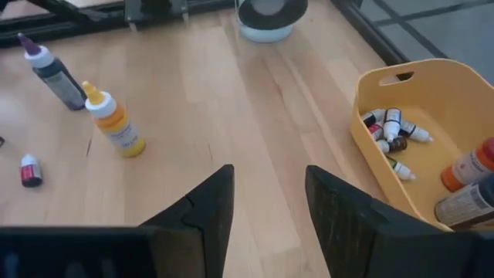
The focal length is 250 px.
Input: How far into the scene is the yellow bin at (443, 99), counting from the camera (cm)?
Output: The camera is 32.5 cm from the yellow bin at (443, 99).
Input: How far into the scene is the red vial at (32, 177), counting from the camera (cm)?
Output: The camera is 31.1 cm from the red vial at (32, 177).
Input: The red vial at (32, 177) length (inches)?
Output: Looks like 1.7 in.
